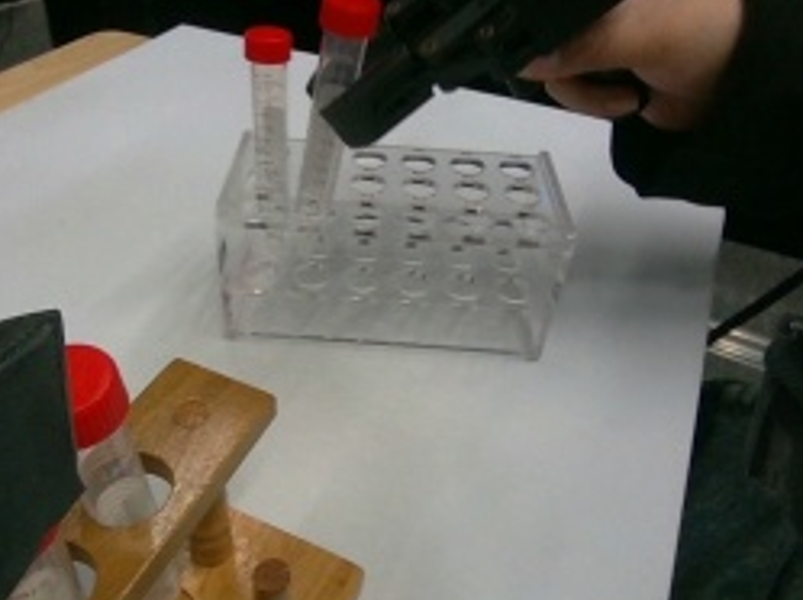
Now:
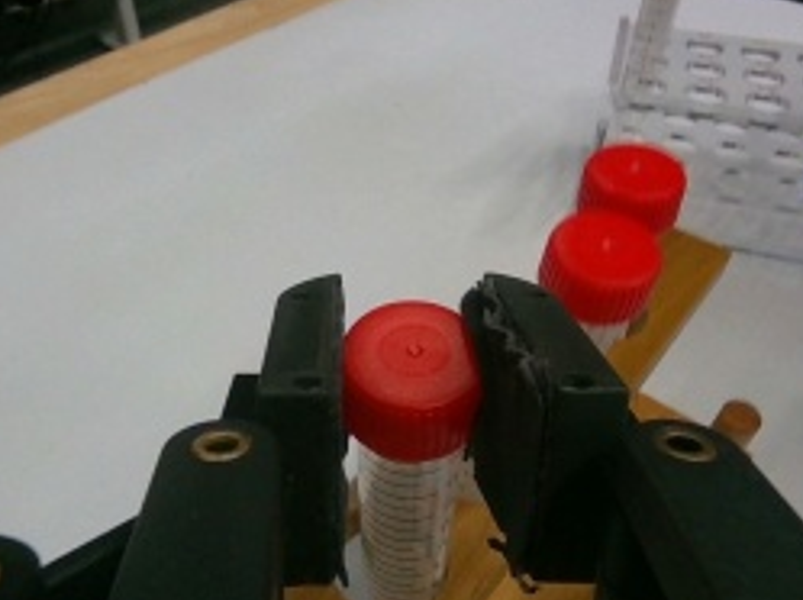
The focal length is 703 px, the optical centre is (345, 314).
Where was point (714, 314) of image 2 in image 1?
[354, 413]
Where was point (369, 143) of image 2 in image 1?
[24, 269]
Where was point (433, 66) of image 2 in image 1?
[106, 174]
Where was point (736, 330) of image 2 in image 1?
[373, 426]
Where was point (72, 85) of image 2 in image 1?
out of view
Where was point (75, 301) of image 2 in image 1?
out of view
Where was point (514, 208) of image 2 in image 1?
[170, 325]
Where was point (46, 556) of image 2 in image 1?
out of view
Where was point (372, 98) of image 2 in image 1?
[35, 217]
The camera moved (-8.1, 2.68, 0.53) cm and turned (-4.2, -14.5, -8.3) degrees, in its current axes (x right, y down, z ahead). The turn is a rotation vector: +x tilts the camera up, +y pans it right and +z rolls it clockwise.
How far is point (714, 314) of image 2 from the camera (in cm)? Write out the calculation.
In image 1: (354, 413)
Lens distortion: small
Without the rotation = (354, 413) rotated by (4.2, 14.5, 8.3) degrees = (524, 377)
Parallax in x = 524 − 714 = -190 px
Pixels from centre = 524 − 345 = 179 px
Depth = (focal length × move right − pixels from centre × move ahead) / parallax = (703 × (-8.1) − 179 × 0.53) / (-190) = (-5694.3 − 94.87) / (-190) = -5789.17 / (-190) = 30.5 cm
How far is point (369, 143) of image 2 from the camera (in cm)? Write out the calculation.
In image 1: (24, 269)
Lens distortion: small
Without the rotation = (24, 269) rotated by (4.2, 14.5, 8.3) degrees = (231, 192)
Parallax in x = 231 − 369 = -138 px
Pixels from centre = 231 − 345 = -114 px
Depth = (focal length × move right − pixels from centre × move ahead) / parallax = (703 × (-8.1) − (-114) × 0.53) / (-138) = (-5694.3 − (-60.42)) / (-138) = -5633.88 / (-138) = 40.8 cm
